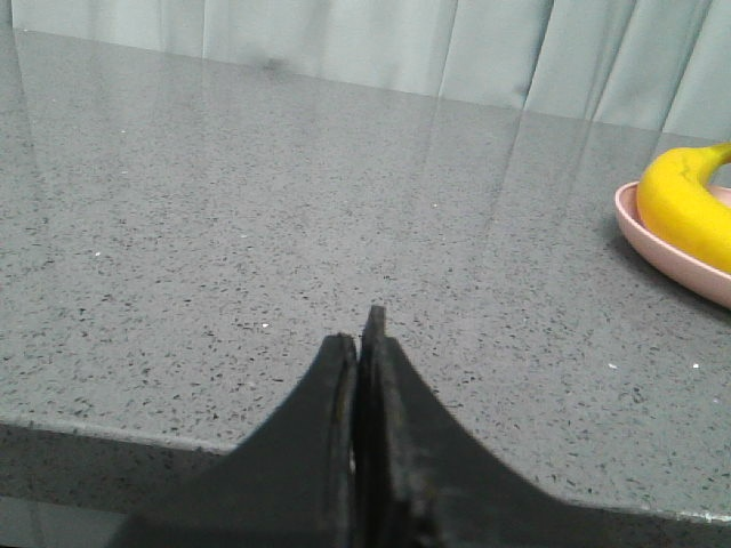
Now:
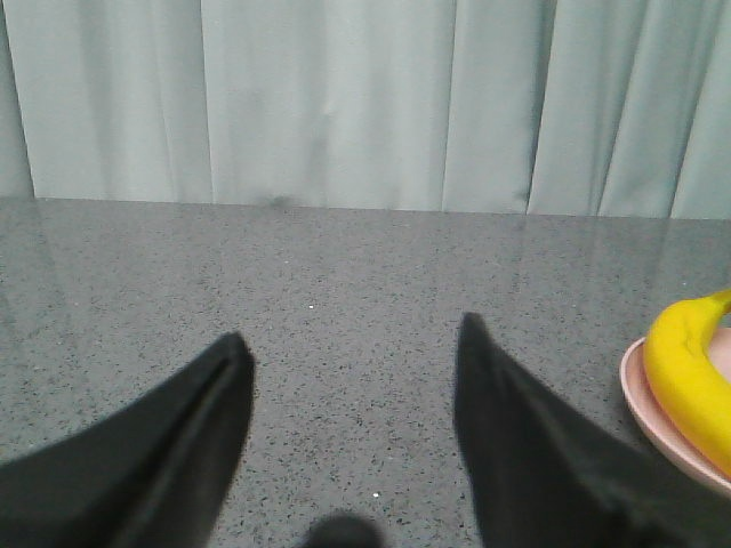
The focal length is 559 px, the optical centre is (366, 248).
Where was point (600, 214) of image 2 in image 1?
[595, 119]
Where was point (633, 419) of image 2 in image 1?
[621, 244]
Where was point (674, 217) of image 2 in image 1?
[666, 131]
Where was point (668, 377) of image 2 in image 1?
[664, 197]
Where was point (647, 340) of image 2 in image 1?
[643, 176]
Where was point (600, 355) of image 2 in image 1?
[591, 202]
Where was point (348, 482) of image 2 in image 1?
[336, 245]
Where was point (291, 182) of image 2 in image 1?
[288, 44]
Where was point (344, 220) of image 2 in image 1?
[338, 89]
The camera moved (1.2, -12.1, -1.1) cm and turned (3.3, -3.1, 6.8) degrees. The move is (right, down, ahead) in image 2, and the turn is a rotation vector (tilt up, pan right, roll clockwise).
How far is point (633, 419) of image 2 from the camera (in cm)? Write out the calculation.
In image 1: (621, 244)
Lens distortion: small
Without the rotation = (621, 244) rotated by (-3.3, 3.1, -6.8) degrees = (658, 244)
Disparity in y = 244 − 419 = -175 px
Pixels from centre = 244 − 248 = -4 px
Depth = (focal length × move down − pixels from centre × move ahead) ÷ disparity = (559 × (-12.1) − (-4) × (-1.1)) ÷ (-175) = (-6763.9 − 4.4) ÷ (-175) = -6768.3 ÷ (-175) = 38.7 cm
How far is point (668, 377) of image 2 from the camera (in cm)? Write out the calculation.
In image 1: (664, 197)
Lens distortion: small
Without the rotation = (664, 197) rotated by (-3.3, 3.1, -6.8) degrees = (696, 191)
Disparity in y = 191 − 377 = -186 px
Pixels from centre = 191 − 248 = -57 px
Depth = (focal length × move down − pixels from centre × move ahead) ÷ disparity = (559 × (-12.1) − (-57) × (-1.1)) ÷ (-186) = (-6763.9 − 62.7) ÷ (-186) = -6826.6 ÷ (-186) = 36.7 cm
